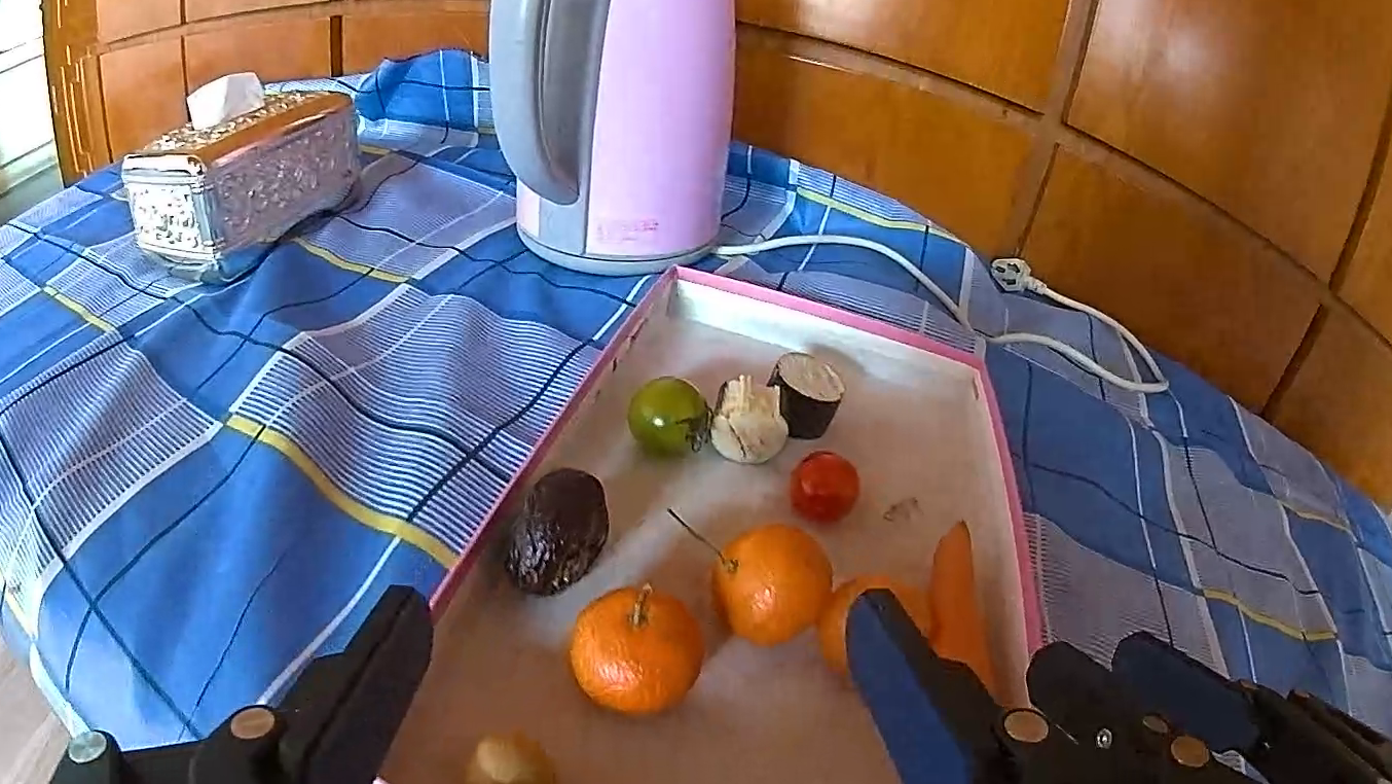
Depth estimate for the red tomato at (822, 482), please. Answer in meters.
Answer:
It's about 0.239 meters away.
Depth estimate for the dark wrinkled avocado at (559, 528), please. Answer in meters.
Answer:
It's about 0.186 meters away.
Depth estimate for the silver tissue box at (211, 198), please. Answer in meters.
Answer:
It's about 0.319 meters away.
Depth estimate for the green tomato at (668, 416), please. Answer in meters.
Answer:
It's about 0.247 meters away.
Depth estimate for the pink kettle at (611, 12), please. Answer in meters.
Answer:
It's about 0.287 meters away.
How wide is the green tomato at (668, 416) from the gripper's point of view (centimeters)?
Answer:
I'd estimate 3.2 centimeters.
